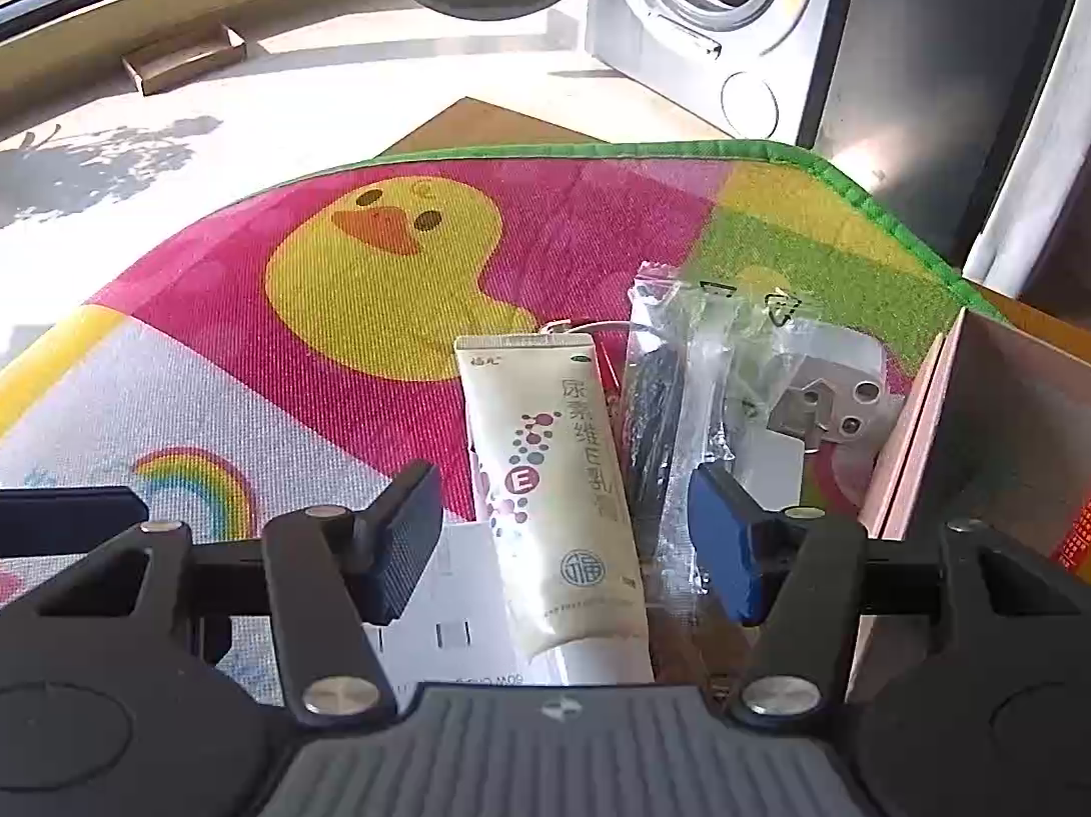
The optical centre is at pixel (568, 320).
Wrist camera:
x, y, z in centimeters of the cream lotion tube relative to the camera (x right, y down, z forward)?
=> (-0.3, 5.2, 18.6)
